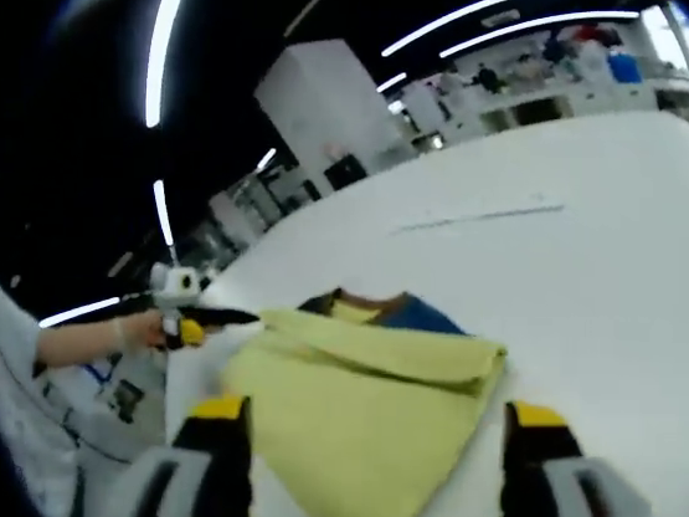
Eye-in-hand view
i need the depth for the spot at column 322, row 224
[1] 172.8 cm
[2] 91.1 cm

2

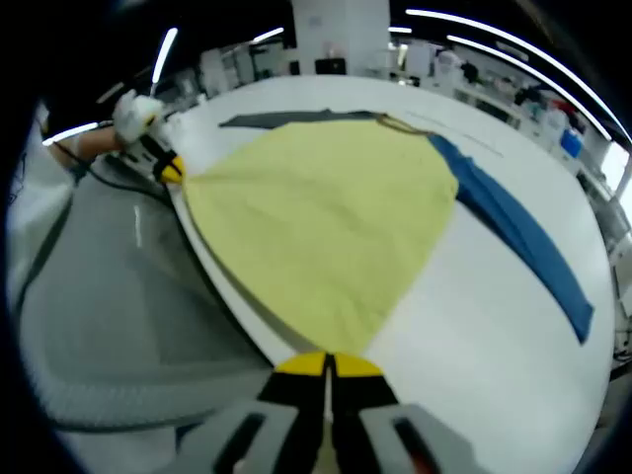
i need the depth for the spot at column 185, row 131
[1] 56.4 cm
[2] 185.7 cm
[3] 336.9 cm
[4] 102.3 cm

1

